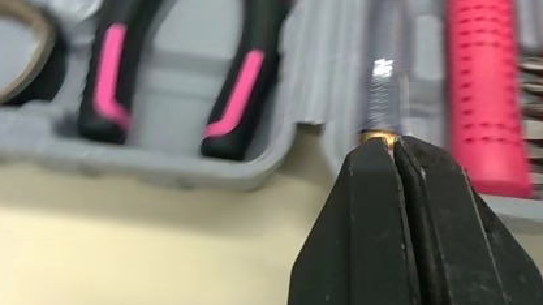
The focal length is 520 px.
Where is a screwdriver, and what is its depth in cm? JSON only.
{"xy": [486, 132], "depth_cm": 14.8}
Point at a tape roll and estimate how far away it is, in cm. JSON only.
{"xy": [41, 77], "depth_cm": 14.2}
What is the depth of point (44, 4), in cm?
15.0
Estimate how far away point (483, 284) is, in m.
0.059
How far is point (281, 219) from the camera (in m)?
0.140
